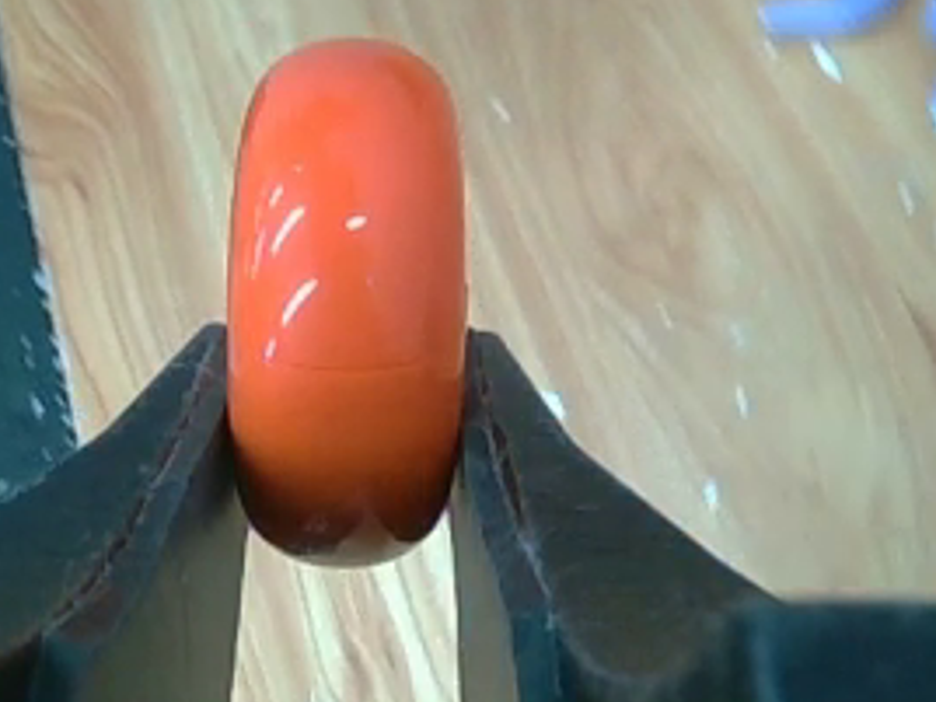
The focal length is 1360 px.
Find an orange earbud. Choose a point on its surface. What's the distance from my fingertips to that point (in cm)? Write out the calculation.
Where the fingertips would meet: pixel (353, 365), depth: about 14.9 cm
Orange earbud: pixel (347, 249), depth: about 10.9 cm
Forward = object depth - fingertip depth = 10.9 - 14.9 = -4.0 cm
Right of the fingertips: about 0.1 cm
Down from the fingertips: about -1.4 cm
Total distance = sqrt(forward^2 + right^2 + down^2) = sqrt((-4.0)^2 + 0.1^2 + (-1.4)^2) = 4.2 cm
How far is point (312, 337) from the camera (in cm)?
10.9
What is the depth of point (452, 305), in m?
0.11
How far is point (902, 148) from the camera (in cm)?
28.9
